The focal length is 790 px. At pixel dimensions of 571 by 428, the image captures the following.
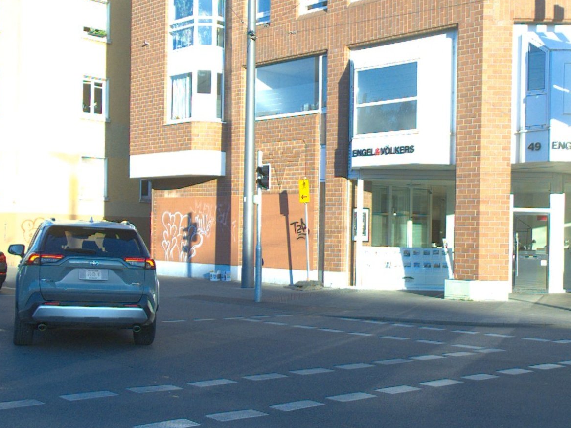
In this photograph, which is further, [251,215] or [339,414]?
[251,215]

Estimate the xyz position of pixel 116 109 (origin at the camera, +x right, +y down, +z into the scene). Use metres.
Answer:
(-7.66, -4.48, 36.04)

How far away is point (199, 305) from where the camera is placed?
17.6 metres

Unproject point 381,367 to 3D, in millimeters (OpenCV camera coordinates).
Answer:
(1133, 1727, 9259)

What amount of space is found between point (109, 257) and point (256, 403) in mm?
3565

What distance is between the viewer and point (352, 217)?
73.6 feet

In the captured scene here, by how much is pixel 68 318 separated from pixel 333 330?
5.06m

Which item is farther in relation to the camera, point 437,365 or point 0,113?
point 0,113

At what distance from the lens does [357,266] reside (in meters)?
22.0

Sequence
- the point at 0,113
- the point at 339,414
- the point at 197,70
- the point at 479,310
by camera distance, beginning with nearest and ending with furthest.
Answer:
the point at 339,414 < the point at 479,310 < the point at 197,70 < the point at 0,113

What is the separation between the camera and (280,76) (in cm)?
2643

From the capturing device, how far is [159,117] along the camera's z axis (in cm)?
2675

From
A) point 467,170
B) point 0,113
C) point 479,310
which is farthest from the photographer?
point 0,113

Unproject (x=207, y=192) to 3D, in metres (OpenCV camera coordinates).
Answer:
(-2.61, -0.69, 26.52)

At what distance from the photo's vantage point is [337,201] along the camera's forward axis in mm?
22305

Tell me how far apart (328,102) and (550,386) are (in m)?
15.4

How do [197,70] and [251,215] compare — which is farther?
[197,70]

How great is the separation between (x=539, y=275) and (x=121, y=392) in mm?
19686

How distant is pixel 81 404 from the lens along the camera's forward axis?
686 centimetres

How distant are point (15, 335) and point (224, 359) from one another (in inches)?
145

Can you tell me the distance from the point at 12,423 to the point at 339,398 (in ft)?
9.40

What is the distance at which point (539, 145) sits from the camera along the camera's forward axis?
18.8 meters

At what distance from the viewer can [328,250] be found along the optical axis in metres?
22.6
